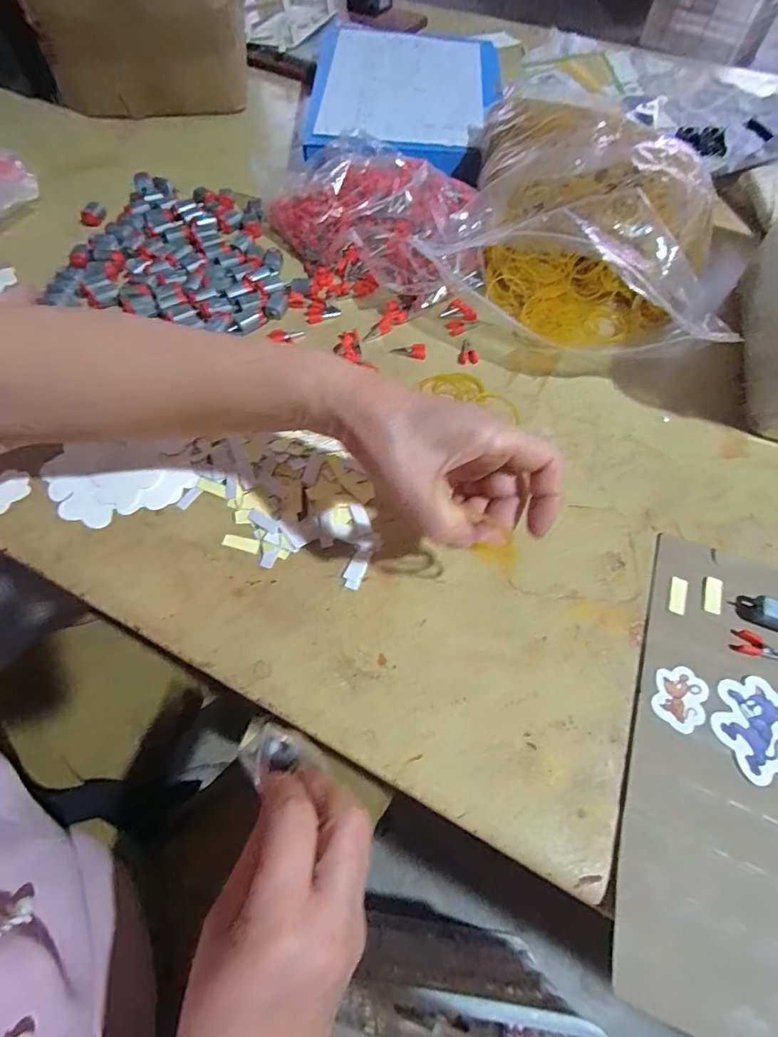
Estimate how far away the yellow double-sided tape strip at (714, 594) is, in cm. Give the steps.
Edge pixels: (714, 577), (711, 614)
Physical size ≈ 2.7 cm
Apparent size = sqrt((714 - 711)^2 + (614 - 577)^2) = 37 px
Focal length ≈ 460 px
Distance from the camera = focal length * physical size / apparent size = 460 * 2.7 / 37 = 33.6 cm
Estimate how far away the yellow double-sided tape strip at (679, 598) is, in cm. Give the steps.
Edge pixels: (679, 577), (675, 614)
Physical size ≈ 2.7 cm
Apparent size = sqrt((679 - 675)^2 + (614 - 577)^2) = 37 px
Distance from the camera = focal length * physical size / apparent size = 460 * 2.7 / 37 = 33.6 cm
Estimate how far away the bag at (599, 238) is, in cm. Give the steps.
Edge pixels: (419, 250), (738, 252)
Physical size ≈ 32.8 cm
Apparent size = sqrt((738 - 419)^2 + (252 - 250)^2) = 319 px
Distance from the camera = focal length * physical size / apparent size = 460 * 32.8 / 319 = 47.3 cm
